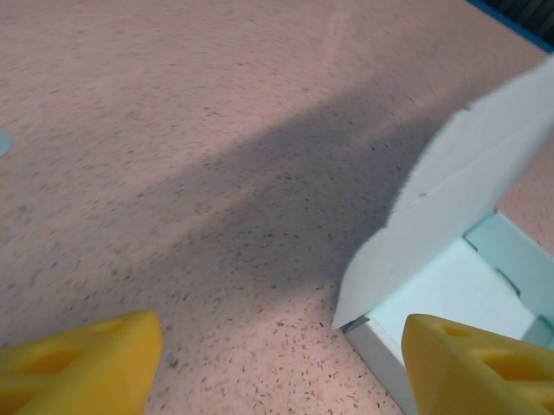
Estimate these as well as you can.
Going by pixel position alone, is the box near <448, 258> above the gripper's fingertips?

Yes

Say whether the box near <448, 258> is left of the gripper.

No

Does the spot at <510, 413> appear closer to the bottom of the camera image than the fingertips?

Yes

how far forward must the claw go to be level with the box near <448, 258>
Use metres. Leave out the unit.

0.165

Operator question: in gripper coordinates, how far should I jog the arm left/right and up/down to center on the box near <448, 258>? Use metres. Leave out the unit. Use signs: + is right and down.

[0.139, 0.093]

